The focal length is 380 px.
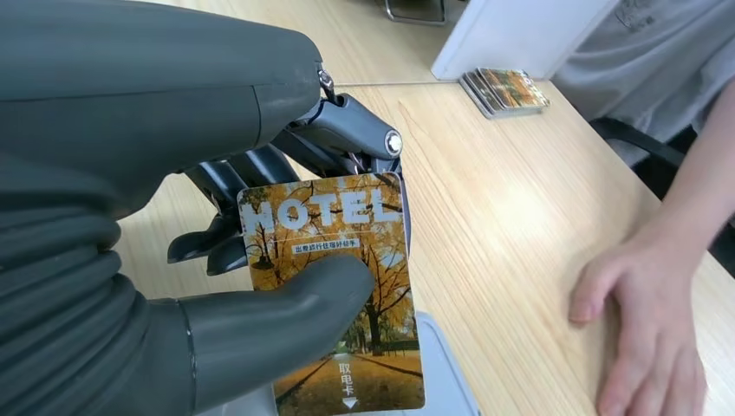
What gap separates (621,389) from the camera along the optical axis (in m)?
0.224
